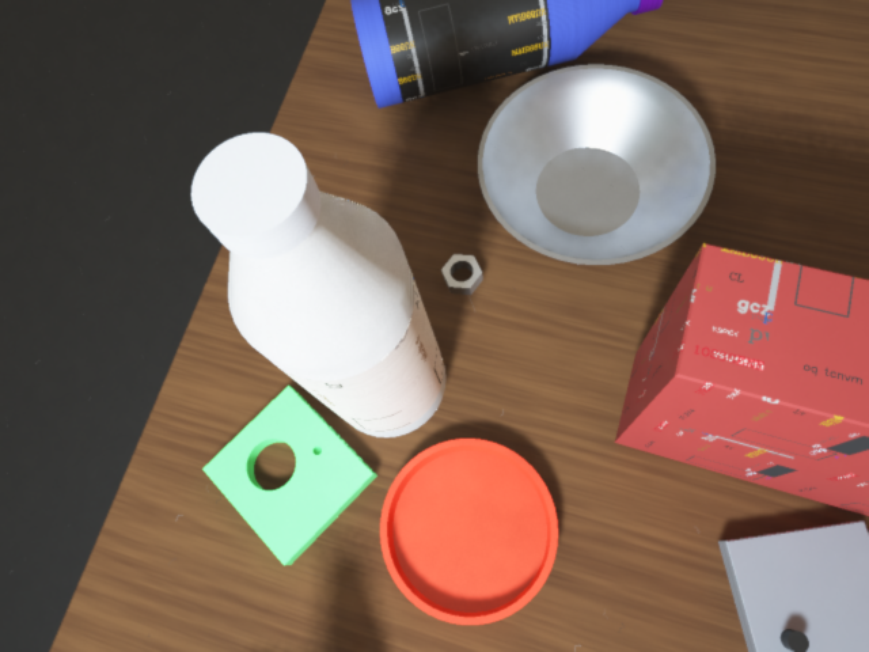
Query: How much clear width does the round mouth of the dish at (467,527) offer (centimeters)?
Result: 7.7 cm
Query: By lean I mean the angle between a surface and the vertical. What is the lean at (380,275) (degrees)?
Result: 24°
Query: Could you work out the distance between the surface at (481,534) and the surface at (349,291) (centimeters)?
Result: 17.0 cm
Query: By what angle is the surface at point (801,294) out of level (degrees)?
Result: 0°
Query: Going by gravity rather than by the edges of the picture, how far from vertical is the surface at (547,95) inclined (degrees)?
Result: 37°
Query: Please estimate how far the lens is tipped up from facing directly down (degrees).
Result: 20°
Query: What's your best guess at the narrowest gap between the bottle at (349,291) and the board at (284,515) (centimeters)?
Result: 0.8 cm
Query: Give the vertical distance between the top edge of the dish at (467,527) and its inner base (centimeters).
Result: 1.0 cm
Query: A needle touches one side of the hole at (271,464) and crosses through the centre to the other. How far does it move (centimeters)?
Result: 2.6 cm
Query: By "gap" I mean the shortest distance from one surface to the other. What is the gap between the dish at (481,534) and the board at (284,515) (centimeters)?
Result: 1.2 cm
